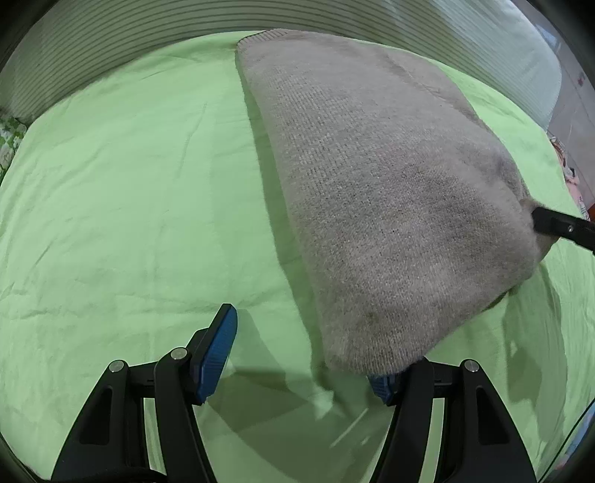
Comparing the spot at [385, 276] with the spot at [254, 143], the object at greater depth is the spot at [254, 143].
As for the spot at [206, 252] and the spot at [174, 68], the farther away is the spot at [174, 68].
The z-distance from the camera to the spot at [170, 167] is 13.8 cm.
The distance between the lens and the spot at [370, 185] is 8.0 cm.
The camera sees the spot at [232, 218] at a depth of 13.0 cm.
